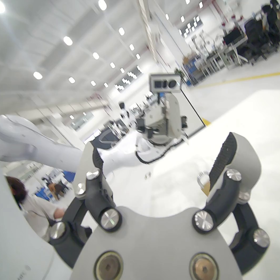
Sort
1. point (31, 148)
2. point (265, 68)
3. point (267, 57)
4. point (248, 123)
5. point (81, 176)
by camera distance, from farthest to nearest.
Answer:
point (267, 57)
point (265, 68)
point (31, 148)
point (248, 123)
point (81, 176)

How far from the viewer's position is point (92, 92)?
236.17 inches

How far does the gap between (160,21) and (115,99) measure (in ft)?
11.092

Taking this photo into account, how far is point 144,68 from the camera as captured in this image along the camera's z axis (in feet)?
18.644

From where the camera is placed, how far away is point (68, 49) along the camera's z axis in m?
3.560

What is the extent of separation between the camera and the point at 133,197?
2119mm

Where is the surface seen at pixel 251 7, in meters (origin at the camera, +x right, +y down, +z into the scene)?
(3.406, -4.159, 3.012)

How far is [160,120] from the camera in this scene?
0.563ft

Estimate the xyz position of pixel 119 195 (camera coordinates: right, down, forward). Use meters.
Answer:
(-0.363, 1.080, 2.554)

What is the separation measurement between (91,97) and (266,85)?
6.167 metres

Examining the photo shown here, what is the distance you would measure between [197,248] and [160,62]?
665.9 cm

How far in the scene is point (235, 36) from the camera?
10.234 feet

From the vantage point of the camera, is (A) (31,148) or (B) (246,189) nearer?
(B) (246,189)

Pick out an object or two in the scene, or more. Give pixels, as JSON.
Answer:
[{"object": "lock", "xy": [204, 184]}]

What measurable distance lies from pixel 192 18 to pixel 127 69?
336.9 cm

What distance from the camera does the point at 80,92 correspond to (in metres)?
5.733

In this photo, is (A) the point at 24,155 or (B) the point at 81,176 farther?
(A) the point at 24,155

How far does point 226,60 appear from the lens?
3.882m
